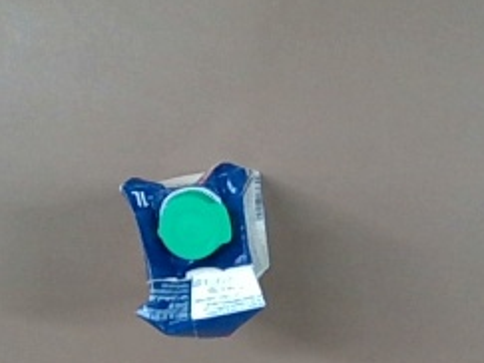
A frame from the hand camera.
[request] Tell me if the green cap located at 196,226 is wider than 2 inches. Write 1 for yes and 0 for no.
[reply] 0
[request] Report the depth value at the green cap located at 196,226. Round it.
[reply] ~14 inches.
